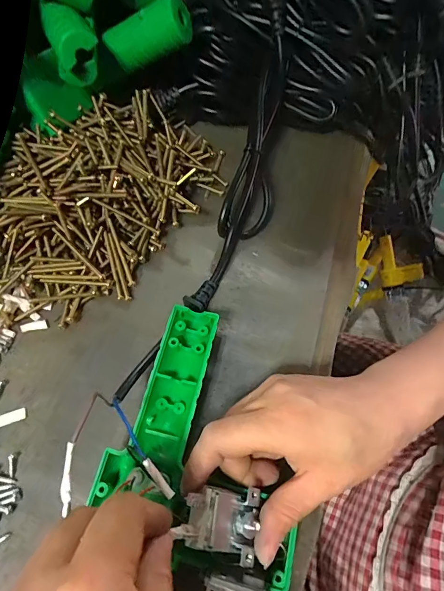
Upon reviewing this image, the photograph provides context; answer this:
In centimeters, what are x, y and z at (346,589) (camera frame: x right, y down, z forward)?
(9.4, 22.2, 25.9)

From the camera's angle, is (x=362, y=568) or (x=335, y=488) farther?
(x=362, y=568)

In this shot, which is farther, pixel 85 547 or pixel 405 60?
pixel 405 60

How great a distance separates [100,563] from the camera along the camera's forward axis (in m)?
0.109

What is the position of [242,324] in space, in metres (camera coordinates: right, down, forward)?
(0.016, 0.023, 0.279)

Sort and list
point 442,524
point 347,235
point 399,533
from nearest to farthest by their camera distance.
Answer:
1. point 442,524
2. point 399,533
3. point 347,235

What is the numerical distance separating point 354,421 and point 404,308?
1.022 m

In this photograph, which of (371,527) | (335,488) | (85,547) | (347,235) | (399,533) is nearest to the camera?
(85,547)

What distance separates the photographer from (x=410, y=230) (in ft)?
3.889

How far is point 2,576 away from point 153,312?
189mm

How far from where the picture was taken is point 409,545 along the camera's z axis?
233 millimetres

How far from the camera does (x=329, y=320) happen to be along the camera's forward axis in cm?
28.9

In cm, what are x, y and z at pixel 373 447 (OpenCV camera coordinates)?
(7.9, 8.0, 18.4)

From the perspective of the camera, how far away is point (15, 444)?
0.232 m

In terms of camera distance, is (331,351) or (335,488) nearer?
(335,488)

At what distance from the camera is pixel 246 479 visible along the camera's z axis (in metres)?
0.203

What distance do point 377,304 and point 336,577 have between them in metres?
0.934

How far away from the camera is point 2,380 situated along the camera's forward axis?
0.251m

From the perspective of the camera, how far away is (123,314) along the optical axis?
0.279 metres

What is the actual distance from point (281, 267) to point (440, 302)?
41.12 inches

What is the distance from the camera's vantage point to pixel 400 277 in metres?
1.064

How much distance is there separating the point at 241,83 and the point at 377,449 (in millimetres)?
317

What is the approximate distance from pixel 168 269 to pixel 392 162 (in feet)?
0.926
